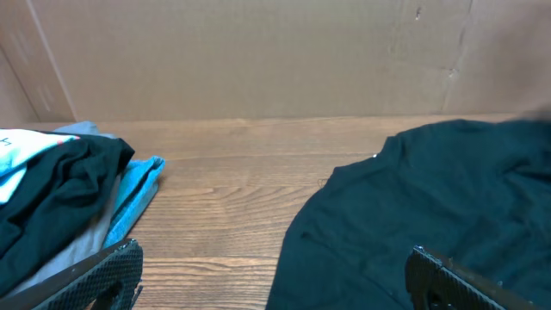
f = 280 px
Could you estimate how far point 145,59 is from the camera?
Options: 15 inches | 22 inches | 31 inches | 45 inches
22 inches
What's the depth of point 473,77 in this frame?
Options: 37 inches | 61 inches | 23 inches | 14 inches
23 inches
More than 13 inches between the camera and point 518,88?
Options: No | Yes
Yes
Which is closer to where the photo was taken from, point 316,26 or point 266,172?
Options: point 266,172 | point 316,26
point 266,172
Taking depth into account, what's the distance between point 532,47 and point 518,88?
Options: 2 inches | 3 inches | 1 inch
3 inches
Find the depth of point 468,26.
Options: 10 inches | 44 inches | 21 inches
21 inches
